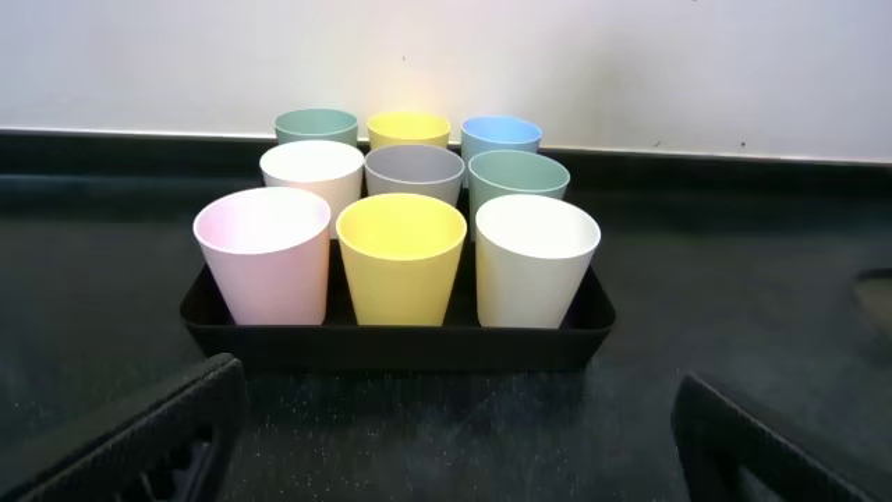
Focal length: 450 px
Does the pink cup at pixel (266, 254) have to shift right or left so it's in the horizontal middle of the photo? -> Right.
Which side of the image would the white cup at pixel (537, 258) move toward on its way to the black tray at pixel (397, 343), the left or the right? -> Left.
If someone slid the pink cup at pixel (266, 254) over to the black tray at pixel (397, 343), would it travel up or down in the frame? -> Down.
Suppose the fingers open to 10 cm. Is the white cup at pixel (537, 258) too wide to slip between them? -> No.
